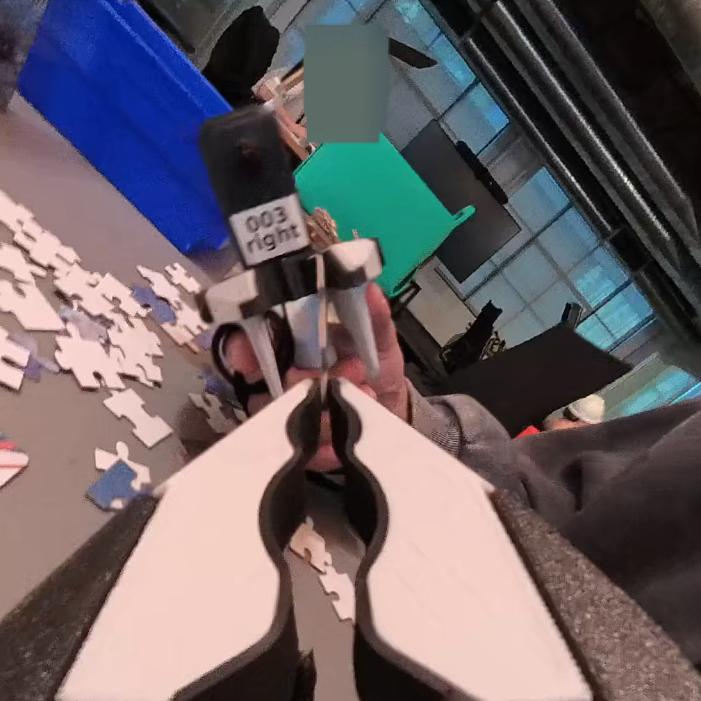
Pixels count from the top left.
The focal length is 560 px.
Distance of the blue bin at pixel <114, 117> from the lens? 48.9 cm
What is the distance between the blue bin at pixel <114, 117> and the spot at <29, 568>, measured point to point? 41.8 cm
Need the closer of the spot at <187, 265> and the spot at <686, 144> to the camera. the spot at <187, 265>
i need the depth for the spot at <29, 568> 17.2 cm
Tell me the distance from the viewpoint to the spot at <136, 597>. 7.0 cm
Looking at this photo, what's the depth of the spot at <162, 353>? 35.3 cm
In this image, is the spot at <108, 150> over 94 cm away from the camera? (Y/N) N
